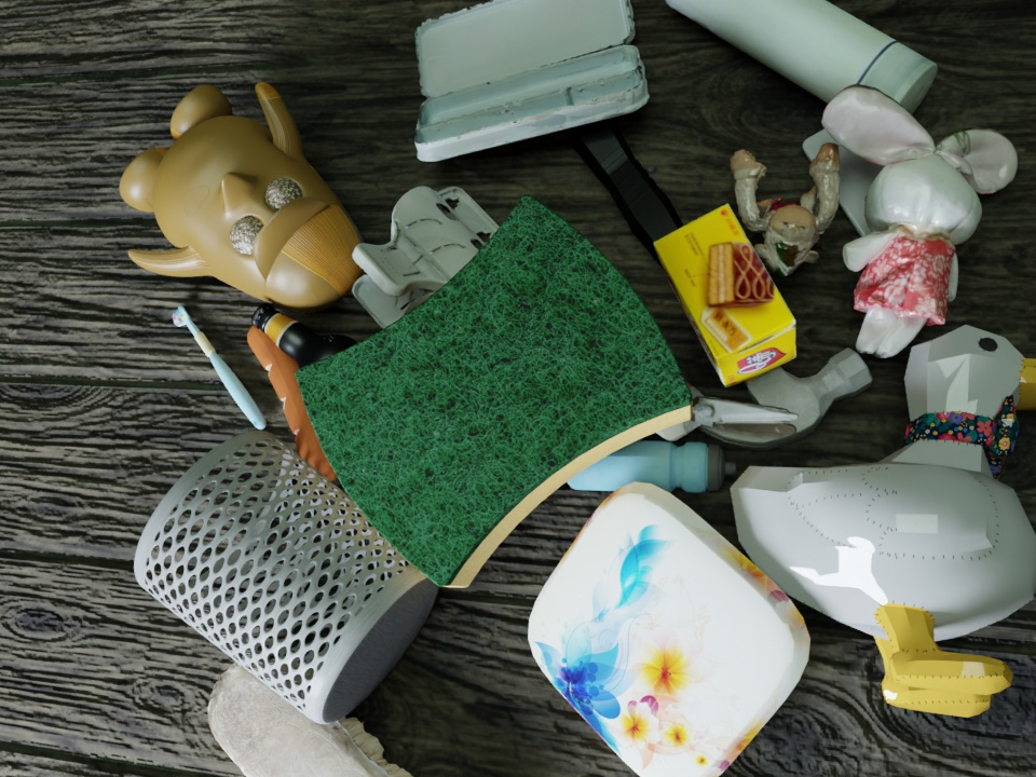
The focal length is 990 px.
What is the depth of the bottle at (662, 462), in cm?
77.5
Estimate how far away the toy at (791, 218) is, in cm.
77.2
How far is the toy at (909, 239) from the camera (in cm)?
73.6
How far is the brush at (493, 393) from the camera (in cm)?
73.7
